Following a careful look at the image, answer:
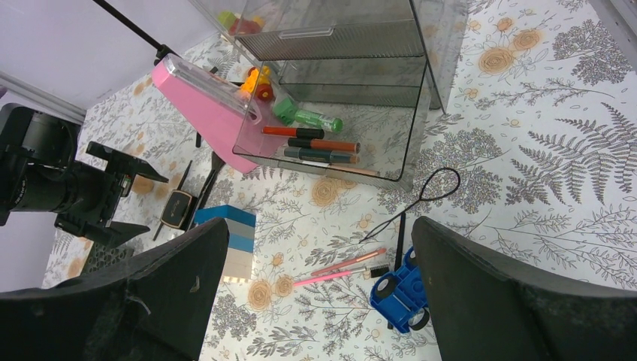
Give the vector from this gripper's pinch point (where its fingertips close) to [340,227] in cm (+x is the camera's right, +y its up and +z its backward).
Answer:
(2.6, -3.9, -28.4)

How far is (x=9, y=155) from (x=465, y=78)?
1.772 ft

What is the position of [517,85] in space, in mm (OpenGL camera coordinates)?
(235, 119, -387)

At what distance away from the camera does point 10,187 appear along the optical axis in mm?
346

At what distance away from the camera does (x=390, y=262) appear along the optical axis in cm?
38.7

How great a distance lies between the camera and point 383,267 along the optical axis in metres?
0.387

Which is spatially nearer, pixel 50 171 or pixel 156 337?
pixel 156 337

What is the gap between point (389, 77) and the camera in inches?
15.26

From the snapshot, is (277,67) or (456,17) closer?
(456,17)

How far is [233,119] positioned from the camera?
46.0cm

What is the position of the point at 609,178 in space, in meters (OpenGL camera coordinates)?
(0.282, 0.006, -0.315)

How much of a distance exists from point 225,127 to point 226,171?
128 mm

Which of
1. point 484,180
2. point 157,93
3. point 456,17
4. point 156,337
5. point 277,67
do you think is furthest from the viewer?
point 157,93

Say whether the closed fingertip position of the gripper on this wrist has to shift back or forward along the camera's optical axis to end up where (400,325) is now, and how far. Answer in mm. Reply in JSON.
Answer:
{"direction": "forward", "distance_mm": 187}

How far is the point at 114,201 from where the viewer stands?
46.3 cm

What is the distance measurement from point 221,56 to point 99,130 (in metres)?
0.422

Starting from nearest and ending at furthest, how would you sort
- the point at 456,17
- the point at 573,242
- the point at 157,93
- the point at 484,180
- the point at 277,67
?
the point at 573,242, the point at 484,180, the point at 456,17, the point at 277,67, the point at 157,93

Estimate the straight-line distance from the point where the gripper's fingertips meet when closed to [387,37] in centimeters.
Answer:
24.6

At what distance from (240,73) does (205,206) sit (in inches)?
10.93

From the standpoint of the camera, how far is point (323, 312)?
1.329ft

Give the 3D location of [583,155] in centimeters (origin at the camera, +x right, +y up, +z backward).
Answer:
(27.0, 3.0, -33.2)

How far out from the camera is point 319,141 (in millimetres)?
418

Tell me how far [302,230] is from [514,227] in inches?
10.26

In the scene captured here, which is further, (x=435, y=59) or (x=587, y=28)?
(x=587, y=28)

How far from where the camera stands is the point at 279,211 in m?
0.489

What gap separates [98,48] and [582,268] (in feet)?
3.277

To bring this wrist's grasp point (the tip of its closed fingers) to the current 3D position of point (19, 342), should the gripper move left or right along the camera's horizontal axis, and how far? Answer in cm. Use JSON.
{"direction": "left", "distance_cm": 4.8}
